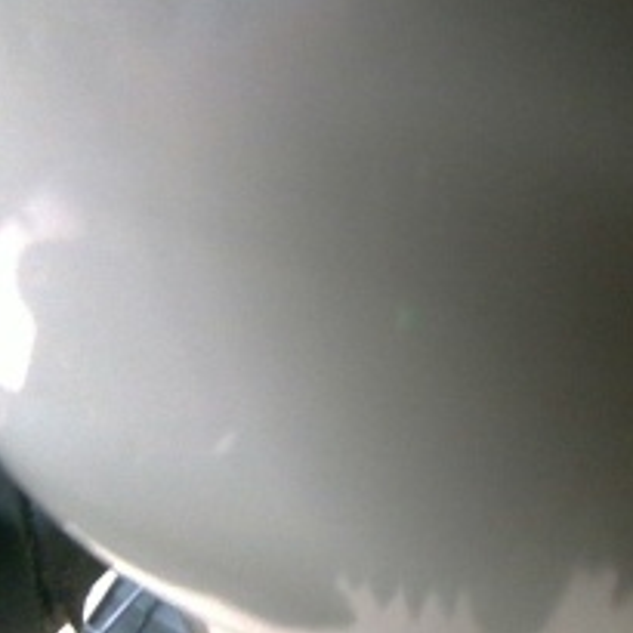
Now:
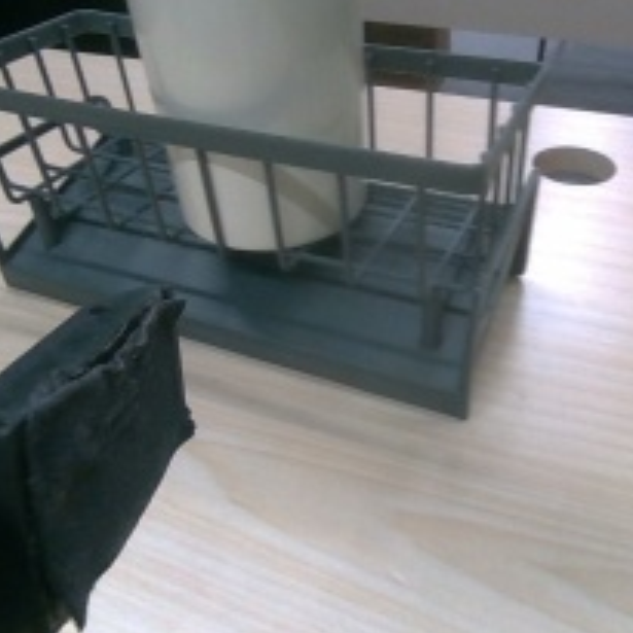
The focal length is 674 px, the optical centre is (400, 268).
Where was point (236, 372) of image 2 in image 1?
out of view
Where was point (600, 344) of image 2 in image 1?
out of view
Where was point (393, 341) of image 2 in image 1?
out of view
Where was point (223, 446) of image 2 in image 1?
out of view
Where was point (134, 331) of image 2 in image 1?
on the gripper
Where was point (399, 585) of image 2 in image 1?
out of view
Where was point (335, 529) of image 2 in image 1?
out of view
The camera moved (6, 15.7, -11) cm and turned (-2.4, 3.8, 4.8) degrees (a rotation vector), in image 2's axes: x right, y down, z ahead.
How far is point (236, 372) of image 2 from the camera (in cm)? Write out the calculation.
Same point in image 1: out of view, so can't triangulate
Depth ≈ 27.4 cm
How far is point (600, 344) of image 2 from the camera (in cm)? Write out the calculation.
Same point in image 1: out of view, so can't triangulate
Depth ≈ 28.5 cm
